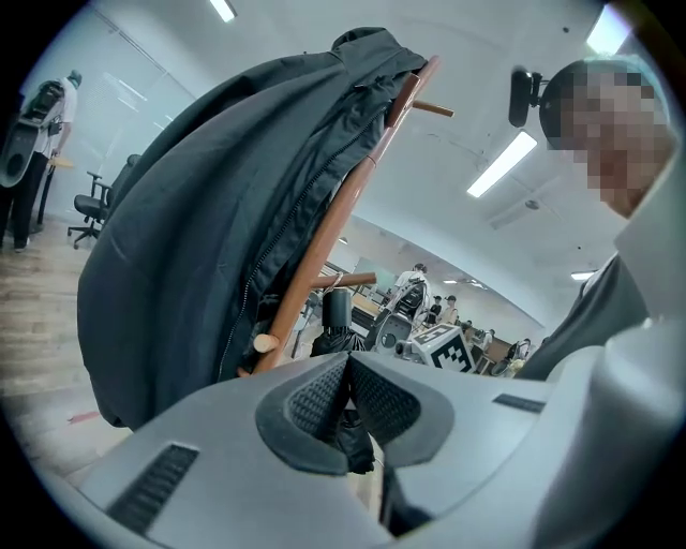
Depth of the spot at [483, 214] from the viewer? Roughly is fine.

Around 2.7 m

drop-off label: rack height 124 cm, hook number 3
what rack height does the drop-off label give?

124 cm

please estimate depth for the spot at [420, 249]
Roughly is fine.

Around 3.1 m

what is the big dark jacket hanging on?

a brown wooden coat rack

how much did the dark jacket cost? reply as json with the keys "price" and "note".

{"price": null, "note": "can't tell from the photo"}

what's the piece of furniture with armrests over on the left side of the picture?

a black office chair

Estimate the camera's range to the point near [337, 321]. Roughly is fine.

Around 0.2 m

